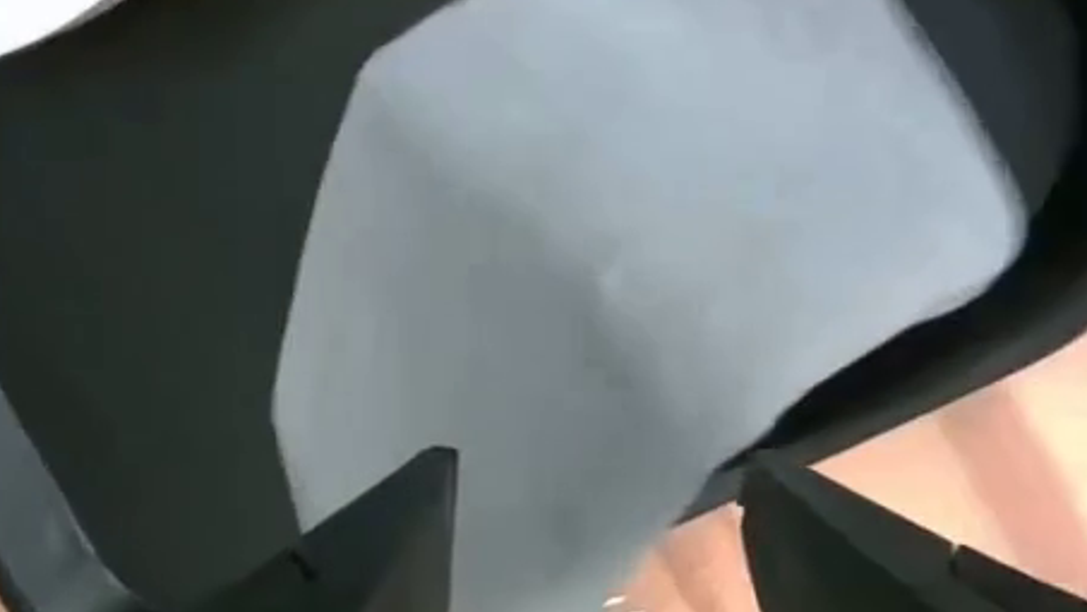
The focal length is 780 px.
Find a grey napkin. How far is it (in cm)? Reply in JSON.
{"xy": [665, 186], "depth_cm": 18.1}
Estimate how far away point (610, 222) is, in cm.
18.5
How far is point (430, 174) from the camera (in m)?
0.197
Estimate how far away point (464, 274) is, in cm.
19.8
